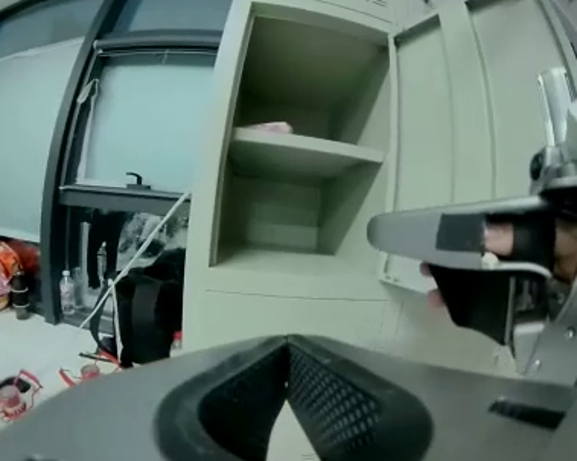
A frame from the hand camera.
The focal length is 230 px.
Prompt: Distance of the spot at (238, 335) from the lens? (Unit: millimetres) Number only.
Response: 293

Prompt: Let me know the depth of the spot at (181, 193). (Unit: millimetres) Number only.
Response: 954

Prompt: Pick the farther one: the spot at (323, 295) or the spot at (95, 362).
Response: spot at (95, 362)

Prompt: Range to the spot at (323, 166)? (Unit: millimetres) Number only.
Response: 482

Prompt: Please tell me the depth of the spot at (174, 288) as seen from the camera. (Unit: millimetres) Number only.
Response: 782

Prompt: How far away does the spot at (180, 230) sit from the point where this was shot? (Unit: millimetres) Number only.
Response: 1062

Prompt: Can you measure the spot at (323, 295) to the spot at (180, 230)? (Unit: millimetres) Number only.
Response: 953

